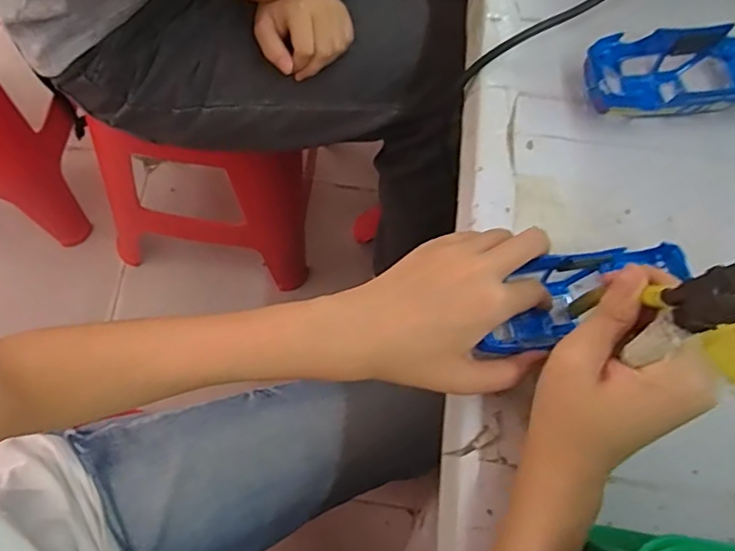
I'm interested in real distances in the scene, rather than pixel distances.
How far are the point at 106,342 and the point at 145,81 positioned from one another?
0.311 meters

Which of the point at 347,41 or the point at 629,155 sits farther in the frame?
the point at 347,41

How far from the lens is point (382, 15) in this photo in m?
0.552

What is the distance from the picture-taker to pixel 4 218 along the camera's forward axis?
1163mm

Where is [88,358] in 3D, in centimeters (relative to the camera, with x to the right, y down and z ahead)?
(-16.2, 4.8, 31.5)

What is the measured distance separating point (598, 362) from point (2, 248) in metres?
1.272

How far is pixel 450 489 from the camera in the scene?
33.7 centimetres

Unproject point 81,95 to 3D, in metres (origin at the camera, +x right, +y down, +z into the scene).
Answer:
(-0.290, -0.183, 0.547)

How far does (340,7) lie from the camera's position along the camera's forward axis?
1.658 feet

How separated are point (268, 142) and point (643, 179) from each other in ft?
1.204

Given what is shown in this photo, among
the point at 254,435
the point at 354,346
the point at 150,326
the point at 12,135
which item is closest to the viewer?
the point at 354,346

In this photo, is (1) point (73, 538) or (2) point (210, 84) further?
(2) point (210, 84)

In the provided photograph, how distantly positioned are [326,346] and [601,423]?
0.134m

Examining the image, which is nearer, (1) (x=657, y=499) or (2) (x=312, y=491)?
(1) (x=657, y=499)

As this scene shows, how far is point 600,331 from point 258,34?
0.382 metres

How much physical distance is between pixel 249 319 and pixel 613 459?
0.196 m

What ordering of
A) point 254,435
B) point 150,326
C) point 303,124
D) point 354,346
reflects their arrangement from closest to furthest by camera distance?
point 354,346, point 150,326, point 254,435, point 303,124

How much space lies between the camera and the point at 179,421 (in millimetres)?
506

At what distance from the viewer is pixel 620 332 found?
0.277m

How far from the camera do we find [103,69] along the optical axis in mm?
507

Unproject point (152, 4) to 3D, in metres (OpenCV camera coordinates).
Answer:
(-0.199, -0.251, 0.504)

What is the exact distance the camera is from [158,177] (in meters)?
1.129

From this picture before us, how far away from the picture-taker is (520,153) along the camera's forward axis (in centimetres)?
39.6
